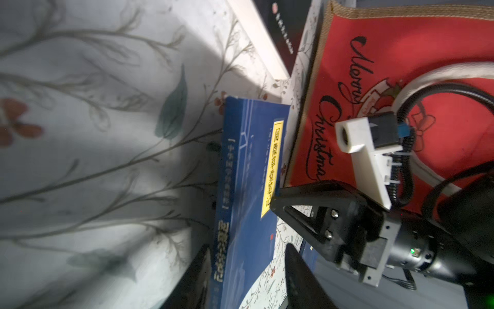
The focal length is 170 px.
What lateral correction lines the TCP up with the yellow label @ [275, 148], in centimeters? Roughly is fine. Right 3 cm.
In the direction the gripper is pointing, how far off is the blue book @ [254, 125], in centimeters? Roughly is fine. 5 cm.
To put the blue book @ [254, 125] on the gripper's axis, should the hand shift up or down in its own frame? Up.
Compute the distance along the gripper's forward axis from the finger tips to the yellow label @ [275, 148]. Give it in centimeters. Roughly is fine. 8 cm.
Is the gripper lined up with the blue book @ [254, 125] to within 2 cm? Nope.
